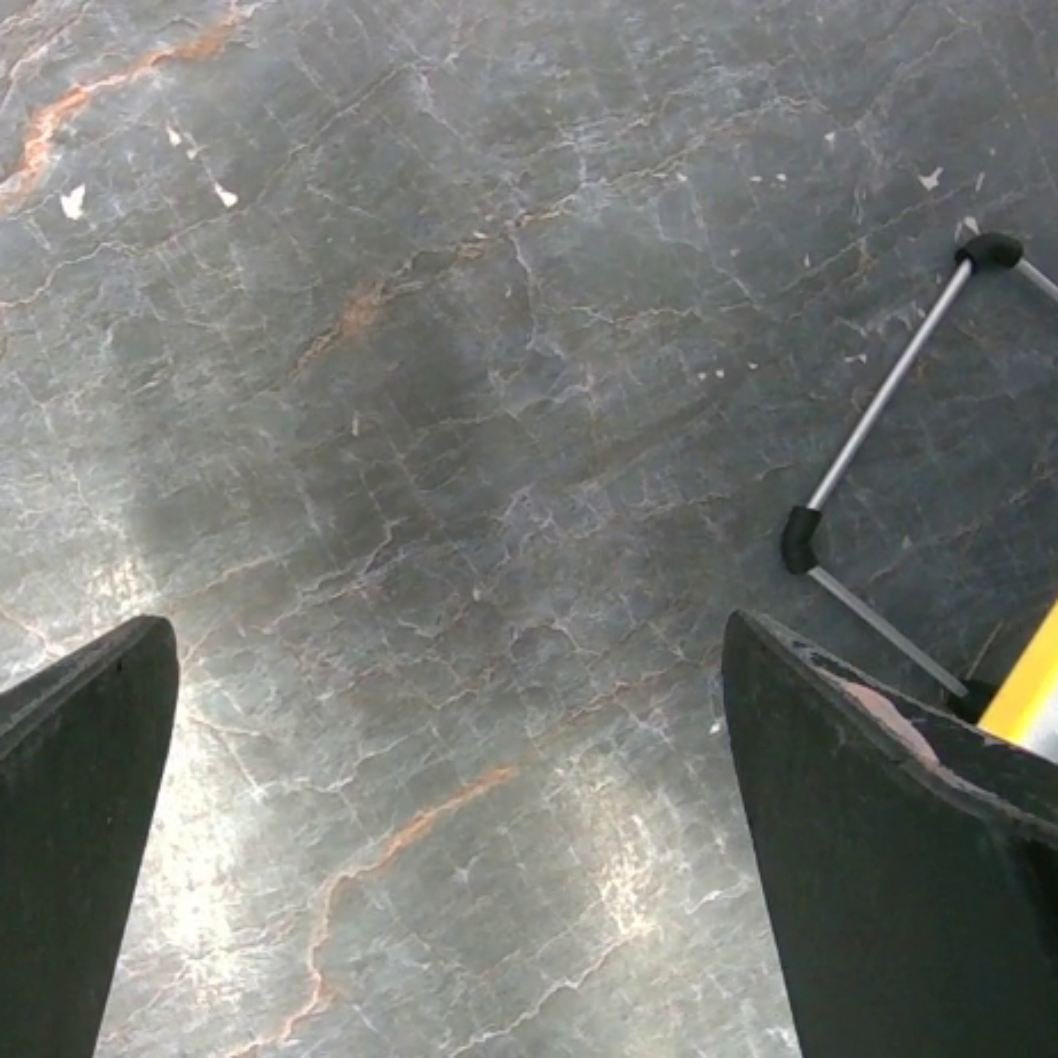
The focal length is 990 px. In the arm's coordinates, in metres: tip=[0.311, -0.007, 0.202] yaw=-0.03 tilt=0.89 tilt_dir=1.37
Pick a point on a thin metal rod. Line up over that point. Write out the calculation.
Thin metal rod: pixel (965, 269)
Going straight down, the gripper lands at: (333, 563)
Gap right in the image ≈ 0.248 m
Gap up in the image ≈ 0.109 m
Image right, in the arm's axes = (cos(yaw), sin(yaw)) = (cos(-0.03), sin(-0.03)) = (1.000, -0.030)
Image up, in the arm's axes = (-sin(yaw), cos(yaw)) = (0.030, 1.000)
Move = gap right * image right + gap up * image up = 0.248 * (1.000, -0.030) + 0.109 * (0.030, 1.000) = (0.251, 0.102) m
Target = tip + move = (0.311, -0.007) + (0.251, 0.102) = (0.562, 0.095) m
Distance to move = sqrt(0.251^2 + 0.102^2) = 0.271 m
Lined up before moving (within 0.02 m)? 0.271 >= 0.02, so no
